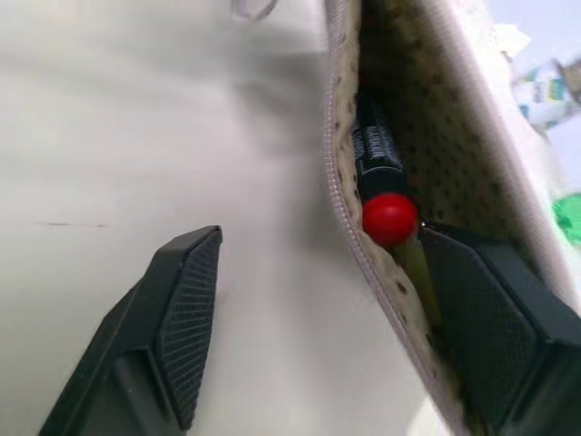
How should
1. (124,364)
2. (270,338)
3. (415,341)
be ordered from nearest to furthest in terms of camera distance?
(124,364)
(415,341)
(270,338)

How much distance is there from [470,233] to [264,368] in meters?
0.07

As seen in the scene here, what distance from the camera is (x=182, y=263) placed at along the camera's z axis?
73 millimetres

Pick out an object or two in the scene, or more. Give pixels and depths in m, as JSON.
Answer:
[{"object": "red marker", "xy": [385, 210], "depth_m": 0.108}]

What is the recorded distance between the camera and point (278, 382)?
11.2cm

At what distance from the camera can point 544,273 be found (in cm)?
7.5

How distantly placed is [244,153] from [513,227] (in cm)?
9.8

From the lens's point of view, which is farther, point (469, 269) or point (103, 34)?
point (103, 34)

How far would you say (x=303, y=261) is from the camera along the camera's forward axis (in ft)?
0.46

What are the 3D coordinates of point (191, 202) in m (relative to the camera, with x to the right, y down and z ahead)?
(-0.032, -0.005, 0.123)

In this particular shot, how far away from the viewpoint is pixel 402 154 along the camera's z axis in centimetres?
13.9

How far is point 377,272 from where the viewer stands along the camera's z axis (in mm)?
84

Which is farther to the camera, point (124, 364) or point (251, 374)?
point (251, 374)

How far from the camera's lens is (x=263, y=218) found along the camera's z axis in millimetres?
139

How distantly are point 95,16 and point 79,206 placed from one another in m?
0.07

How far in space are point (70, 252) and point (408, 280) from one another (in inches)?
3.50

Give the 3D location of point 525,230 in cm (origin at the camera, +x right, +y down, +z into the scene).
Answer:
(5.4, 0.3, 8.1)

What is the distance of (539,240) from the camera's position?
79mm
